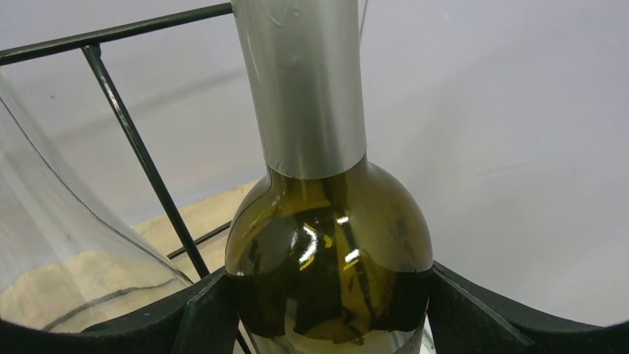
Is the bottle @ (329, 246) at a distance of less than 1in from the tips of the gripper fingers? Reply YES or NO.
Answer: NO
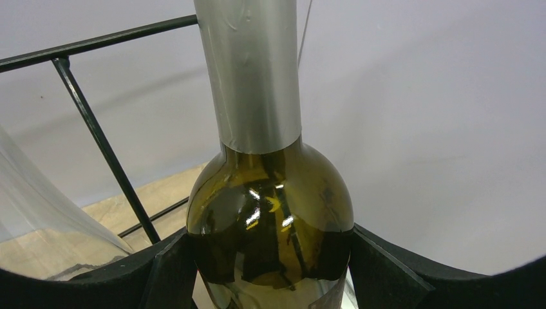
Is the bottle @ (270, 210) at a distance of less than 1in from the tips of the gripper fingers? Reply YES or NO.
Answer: NO
